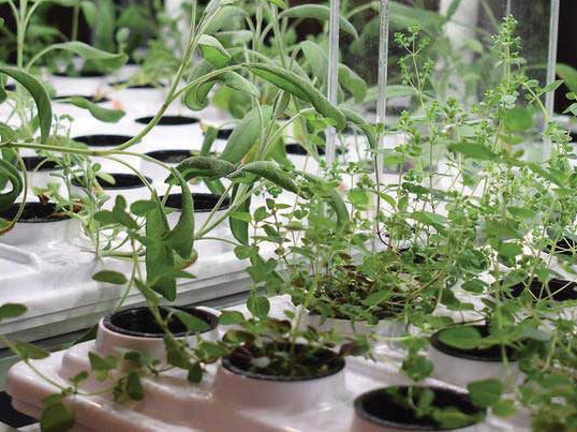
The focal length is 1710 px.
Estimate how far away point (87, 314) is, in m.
0.992
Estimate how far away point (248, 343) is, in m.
0.824
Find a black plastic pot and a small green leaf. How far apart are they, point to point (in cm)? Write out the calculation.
Black plastic pot: pixel (408, 416), depth ≈ 77.0 cm
Small green leaf: pixel (319, 16), depth ≈ 114.5 cm
Offset in the image plane ≈ 21.3 cm
Depth offset = 114.5 − 77.0 = 37.5 cm
Straight-line distance = √(offset in the image plane² + depth offset²) = √(21.3² + 37.5²) = 43.1 cm
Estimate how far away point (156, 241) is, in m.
0.868
